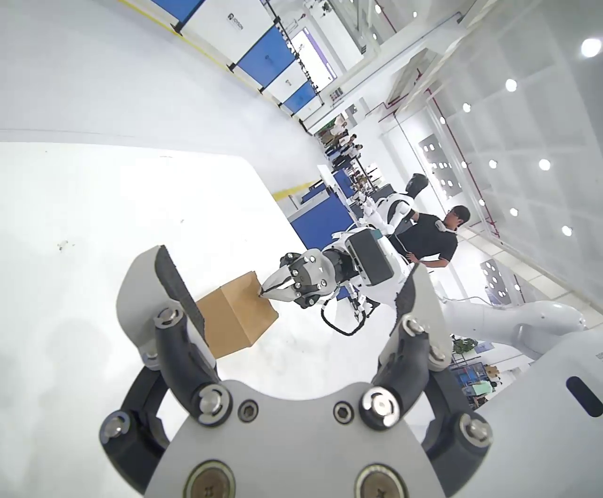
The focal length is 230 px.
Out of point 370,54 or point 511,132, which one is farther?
point 370,54

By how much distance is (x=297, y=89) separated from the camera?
505.9cm

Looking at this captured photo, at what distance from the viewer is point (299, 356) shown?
0.476m

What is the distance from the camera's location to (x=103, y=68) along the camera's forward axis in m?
1.347

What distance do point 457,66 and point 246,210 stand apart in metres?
7.528

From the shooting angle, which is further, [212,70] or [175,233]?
[212,70]

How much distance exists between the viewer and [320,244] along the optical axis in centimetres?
137.0

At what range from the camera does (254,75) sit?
4.067 meters

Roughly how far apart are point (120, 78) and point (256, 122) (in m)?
2.385

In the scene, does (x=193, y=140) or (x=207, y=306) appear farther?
(x=193, y=140)

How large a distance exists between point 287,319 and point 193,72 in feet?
10.576

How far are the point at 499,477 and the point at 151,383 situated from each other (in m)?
0.504

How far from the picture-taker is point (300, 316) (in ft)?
1.831

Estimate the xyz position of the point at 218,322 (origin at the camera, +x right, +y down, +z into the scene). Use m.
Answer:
(-0.094, 0.084, 0.278)

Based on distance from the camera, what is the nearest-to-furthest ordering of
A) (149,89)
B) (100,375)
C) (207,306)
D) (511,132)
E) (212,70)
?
(100,375)
(207,306)
(149,89)
(212,70)
(511,132)

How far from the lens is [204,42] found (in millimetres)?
3018

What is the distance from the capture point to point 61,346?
0.189 metres

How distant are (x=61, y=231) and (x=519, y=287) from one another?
8361 millimetres

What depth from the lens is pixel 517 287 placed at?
5.674 metres

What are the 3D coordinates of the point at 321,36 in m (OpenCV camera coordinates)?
(0.687, -5.357, 5.225)

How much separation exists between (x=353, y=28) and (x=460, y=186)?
511.7cm

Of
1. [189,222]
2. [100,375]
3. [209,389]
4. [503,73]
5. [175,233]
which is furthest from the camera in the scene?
[503,73]

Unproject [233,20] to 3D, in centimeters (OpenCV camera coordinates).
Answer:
(-84.6, -328.0, 292.9)
